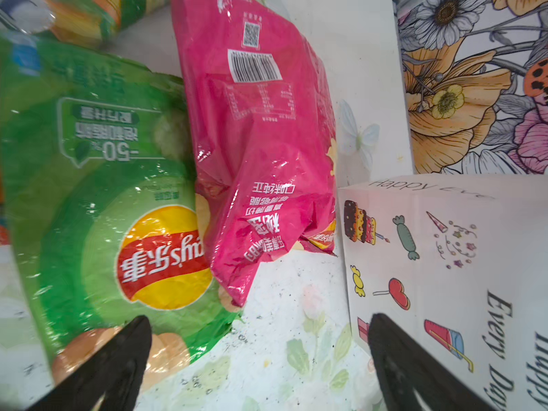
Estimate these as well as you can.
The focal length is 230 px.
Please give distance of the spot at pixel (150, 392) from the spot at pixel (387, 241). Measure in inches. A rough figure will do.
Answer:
About 10 inches, straight-line.
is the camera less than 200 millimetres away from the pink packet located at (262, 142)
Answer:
yes
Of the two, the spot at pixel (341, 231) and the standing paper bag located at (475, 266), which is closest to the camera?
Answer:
The standing paper bag located at (475, 266) is nearer.
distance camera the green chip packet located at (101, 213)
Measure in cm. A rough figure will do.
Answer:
It's about 15 centimetres away.
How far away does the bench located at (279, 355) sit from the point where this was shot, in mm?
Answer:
Somewhere near 278 millimetres.
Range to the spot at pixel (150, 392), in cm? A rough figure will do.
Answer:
It's about 20 centimetres away.
